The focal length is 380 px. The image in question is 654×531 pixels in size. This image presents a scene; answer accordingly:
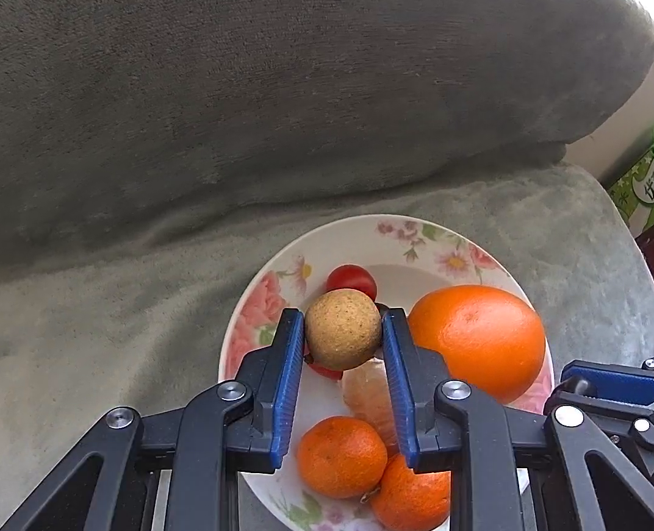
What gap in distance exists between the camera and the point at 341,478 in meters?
0.13

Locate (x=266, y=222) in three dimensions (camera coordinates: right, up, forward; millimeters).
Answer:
(-37, 26, 229)

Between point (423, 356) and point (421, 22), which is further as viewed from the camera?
point (421, 22)

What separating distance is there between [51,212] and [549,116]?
1.170ft

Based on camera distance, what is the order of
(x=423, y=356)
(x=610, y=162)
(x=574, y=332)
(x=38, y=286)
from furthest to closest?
(x=610, y=162) → (x=574, y=332) → (x=38, y=286) → (x=423, y=356)

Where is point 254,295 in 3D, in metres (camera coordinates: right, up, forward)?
(-0.033, -0.014, 0.169)

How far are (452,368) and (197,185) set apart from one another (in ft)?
0.53

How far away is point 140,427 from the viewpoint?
7.1cm

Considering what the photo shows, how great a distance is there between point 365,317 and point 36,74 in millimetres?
150

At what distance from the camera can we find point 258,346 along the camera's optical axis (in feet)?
0.55

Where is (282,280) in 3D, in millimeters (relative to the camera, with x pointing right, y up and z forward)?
(-22, -7, 179)

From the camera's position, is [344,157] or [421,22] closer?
[421,22]

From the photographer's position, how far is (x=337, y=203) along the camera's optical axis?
24.4 cm

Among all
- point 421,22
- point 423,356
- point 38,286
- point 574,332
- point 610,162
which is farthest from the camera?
point 610,162

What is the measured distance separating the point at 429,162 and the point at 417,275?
9.0 cm

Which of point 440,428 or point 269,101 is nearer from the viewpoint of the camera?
point 440,428

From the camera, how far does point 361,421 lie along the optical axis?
0.15m

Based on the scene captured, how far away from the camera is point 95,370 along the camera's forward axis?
160mm

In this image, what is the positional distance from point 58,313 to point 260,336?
0.378ft

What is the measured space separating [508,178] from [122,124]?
292 millimetres

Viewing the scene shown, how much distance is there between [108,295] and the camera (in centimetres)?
17.7

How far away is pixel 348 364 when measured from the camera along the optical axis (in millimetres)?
124

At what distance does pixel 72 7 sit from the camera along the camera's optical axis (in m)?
0.08
